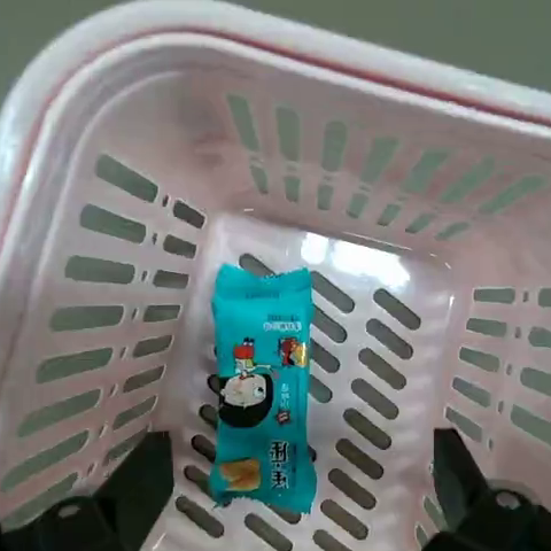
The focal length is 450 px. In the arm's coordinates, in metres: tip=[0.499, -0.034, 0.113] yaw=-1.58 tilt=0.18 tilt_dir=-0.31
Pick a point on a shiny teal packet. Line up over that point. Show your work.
Shiny teal packet: pixel (264, 379)
Where the gripper would land: (307, 390)
Offset right in the picture ~ -0.022 m
Offset up in the picture ~ 0.007 m
Picture right, in the arm's axes = (cos(yaw), sin(yaw)) = (cos(-1.58), sin(-1.58)) = (-0.009, -1.000)
Picture up, in the arm's axes = (-sin(yaw), cos(yaw)) = (1.000, -0.009)
Move = offset right * picture right + offset up * picture up = -0.022 * (-0.009, -1.000) + 0.007 * (1.000, -0.009) = (0.007, 0.022) m
Goal = tip + move = (0.499, -0.034) + (0.007, 0.022) = (0.506, -0.012) m
Distance to move = sqrt(0.007**2 + 0.022**2) = 0.023 m
Already lined up (within 0.02 m)? 0.023 >= 0.02, so no
